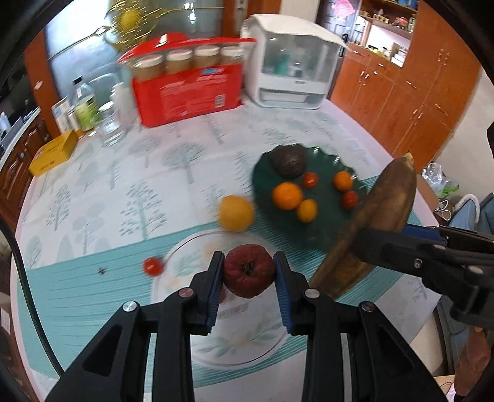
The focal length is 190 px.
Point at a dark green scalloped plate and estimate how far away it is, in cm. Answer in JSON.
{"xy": [278, 216], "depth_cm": 29.2}
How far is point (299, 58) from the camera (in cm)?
40.0
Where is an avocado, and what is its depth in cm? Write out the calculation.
Location: (289, 161)
Edge pixels: (270, 164), (308, 160)
Size in pixels = √((308 - 270)² + (164 - 160)²) = 38 px
Physical size ≈ 6.9 cm
Depth = focal length × physical size / size in pixels = 190 × 6.9 / 38 = 34.5 cm
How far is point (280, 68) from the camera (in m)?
0.415
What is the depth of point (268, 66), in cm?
40.0
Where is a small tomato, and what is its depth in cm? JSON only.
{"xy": [152, 267], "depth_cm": 22.4}
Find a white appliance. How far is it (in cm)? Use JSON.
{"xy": [293, 62], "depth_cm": 40.7}
